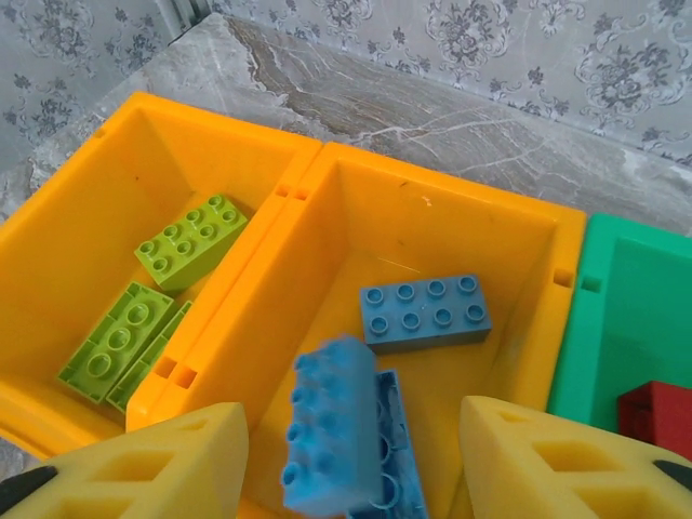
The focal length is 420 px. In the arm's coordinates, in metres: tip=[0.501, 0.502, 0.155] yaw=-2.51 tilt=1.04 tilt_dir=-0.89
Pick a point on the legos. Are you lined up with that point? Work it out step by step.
Legos: at (424, 314)
Spot straight below the gripper: (368, 465)
Gap right in the picture: about 0.030 m
Gap up in the picture: about 0.073 m
Picture right, in the arm's axes = (cos(yaw), sin(yaw)) = (cos(-2.51), sin(-2.51)) = (-0.807, -0.590)
Picture up, in the arm's axes = (-sin(yaw), cos(yaw)) = (0.590, -0.807)
Move = gap right * picture right + gap up * picture up = 0.030 * (-0.807, -0.590) + 0.073 * (0.590, -0.807) = (0.019, -0.077) m
Target = tip + move = (0.501, 0.502) + (0.019, -0.077) = (0.520, 0.425) m
Distance to move = sqrt(0.019^2 + (-0.077)^2) = 0.079 m
Lined up (within 0.02 m)? 0.079 >= 0.02, so no
